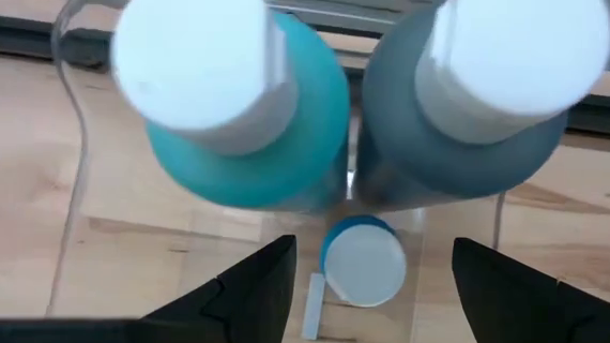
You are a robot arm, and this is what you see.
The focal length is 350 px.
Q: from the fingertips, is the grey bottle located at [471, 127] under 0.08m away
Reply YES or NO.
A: YES
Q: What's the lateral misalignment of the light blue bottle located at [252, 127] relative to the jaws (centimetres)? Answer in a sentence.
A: Measured left/right from the fingertips, the light blue bottle located at [252, 127] sits 2.6cm left.
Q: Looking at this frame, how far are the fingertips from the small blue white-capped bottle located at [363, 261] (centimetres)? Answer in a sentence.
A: The separation between the fingertips and the small blue white-capped bottle located at [363, 261] measures 0.7cm.
